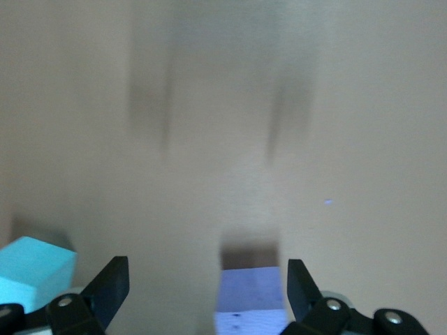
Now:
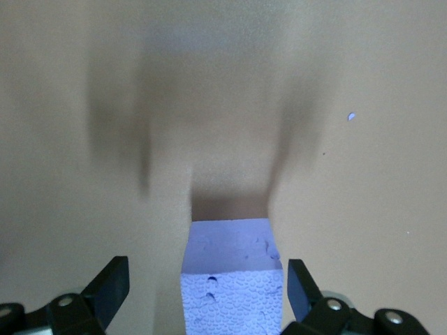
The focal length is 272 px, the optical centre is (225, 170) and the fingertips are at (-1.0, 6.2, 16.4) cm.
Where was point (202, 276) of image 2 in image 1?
[229, 313]
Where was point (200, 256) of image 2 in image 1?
[228, 298]
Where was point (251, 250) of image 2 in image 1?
[264, 293]
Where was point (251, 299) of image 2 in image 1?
[263, 330]
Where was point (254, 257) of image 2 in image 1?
[267, 299]
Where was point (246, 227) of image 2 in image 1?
[261, 275]
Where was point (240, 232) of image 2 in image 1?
[256, 279]
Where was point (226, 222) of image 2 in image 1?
[246, 270]
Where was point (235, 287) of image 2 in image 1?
[253, 322]
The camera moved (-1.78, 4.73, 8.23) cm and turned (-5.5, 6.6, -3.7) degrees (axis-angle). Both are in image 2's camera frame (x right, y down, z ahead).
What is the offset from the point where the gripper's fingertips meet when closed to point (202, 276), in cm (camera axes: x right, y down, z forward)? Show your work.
Same point in image 1: (229, 313)
Lens distortion: too large to triangulate
Estimated depth ≈ 14.4 cm
Right of the camera = (x - centre x) * depth / focal length = (202 - 225) * 14.4 / 272 = -1.2 cm
Down from the camera = (y - centre y) * depth / focal length = (276 - 170) * 14.4 / 272 = 5.6 cm
From the fingertips = (right, down, depth) - fingertips = (-1.2, 5.6, 14.4) - (-1.0, 6.2, 16.4) = (-0.2, -0.6, -2.0) cm
Is that point where the fingertips would close? yes
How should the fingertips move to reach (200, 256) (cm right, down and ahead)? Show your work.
Same point in image 1: (228, 298)
Lens distortion: too large to triangulate
Estimated depth ≈ 15.8 cm
Right of the camera = (x - centre x) * depth / focal length = (200 - 225) * 15.8 / 272 = -1.5 cm
Down from the camera = (y - centre y) * depth / focal length = (256 - 170) * 15.8 / 272 = 5.0 cm
From the fingertips = (right, down, depth) - fingertips = (-1.5, 5.0, 15.8) - (-1.0, 6.2, 16.4) = (-0.5, -1.2, -0.6) cm
Is that point where the fingertips would close? maybe
